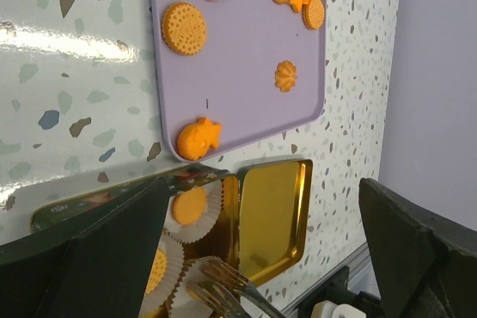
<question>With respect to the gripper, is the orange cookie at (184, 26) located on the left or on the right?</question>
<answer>left</answer>
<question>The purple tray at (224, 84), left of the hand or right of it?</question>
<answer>left</answer>
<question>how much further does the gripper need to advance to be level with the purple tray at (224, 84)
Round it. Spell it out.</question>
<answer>twenty-one centimetres</answer>
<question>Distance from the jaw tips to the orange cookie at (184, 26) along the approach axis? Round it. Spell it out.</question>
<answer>twenty centimetres</answer>
